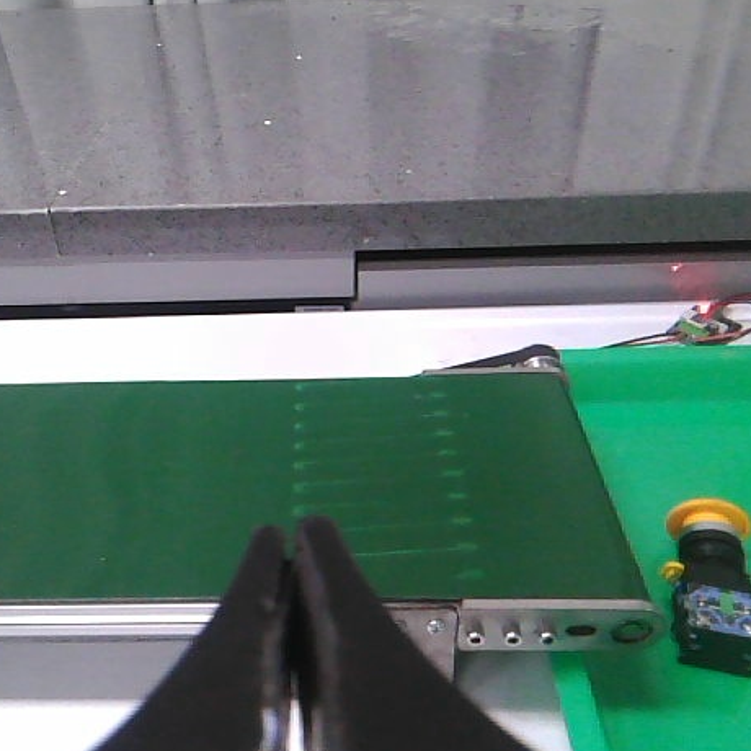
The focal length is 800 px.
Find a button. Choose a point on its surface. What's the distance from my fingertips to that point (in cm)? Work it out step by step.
Where the fingertips would meet: pixel (301, 583), depth ≈ 11.7 cm
Button: pixel (715, 583), depth ≈ 36.7 cm
Ahead = object depth - fingertip depth = 36.7 - 11.7 = 25.0 cm
Right of the fingertips ≈ 19.0 cm
Down from the fingertips ≈ 6.7 cm
Distance = √(ahead² + right² + down²) = √(25.0² + 19.0² + 6.7²) = 32.1 cm
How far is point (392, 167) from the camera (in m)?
0.613
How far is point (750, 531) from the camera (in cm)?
39.6
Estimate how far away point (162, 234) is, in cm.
58.7
